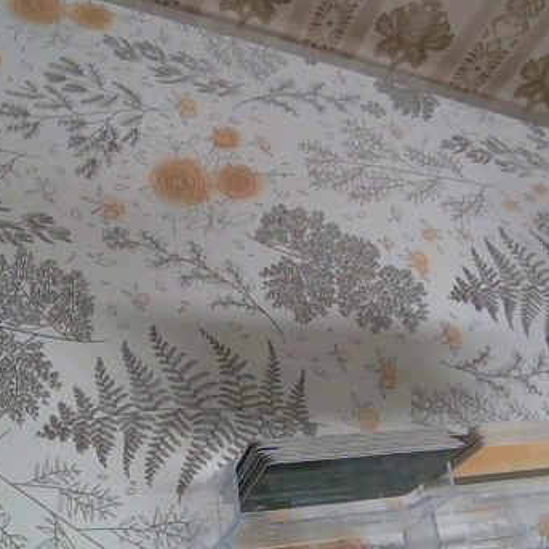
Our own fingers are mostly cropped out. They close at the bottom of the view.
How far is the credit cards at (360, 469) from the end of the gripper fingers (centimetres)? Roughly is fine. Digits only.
17
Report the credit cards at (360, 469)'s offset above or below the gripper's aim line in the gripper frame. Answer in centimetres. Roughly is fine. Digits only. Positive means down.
10
